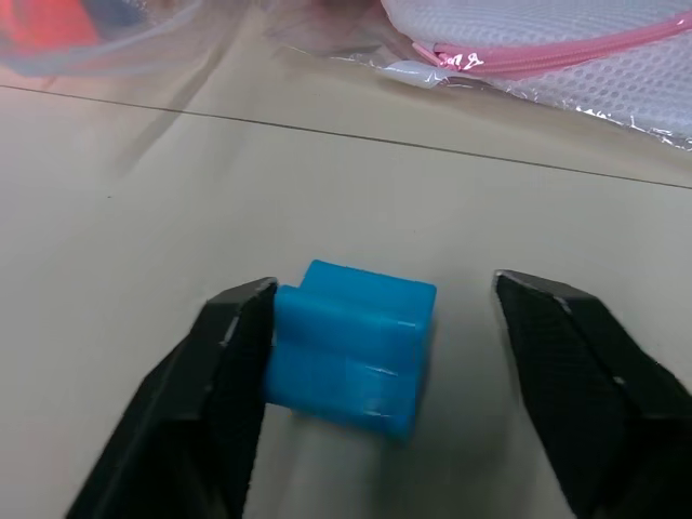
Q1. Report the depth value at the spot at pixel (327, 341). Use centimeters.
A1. roughly 8.6 centimeters

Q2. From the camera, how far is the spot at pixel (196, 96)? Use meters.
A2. roughly 0.183 meters

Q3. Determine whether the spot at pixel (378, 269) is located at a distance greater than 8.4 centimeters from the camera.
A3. yes

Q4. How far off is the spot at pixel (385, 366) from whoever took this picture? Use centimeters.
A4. roughly 8.5 centimeters

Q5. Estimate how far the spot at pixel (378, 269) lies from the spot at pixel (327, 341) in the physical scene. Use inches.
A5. roughly 1.4 inches

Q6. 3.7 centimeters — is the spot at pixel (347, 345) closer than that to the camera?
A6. no

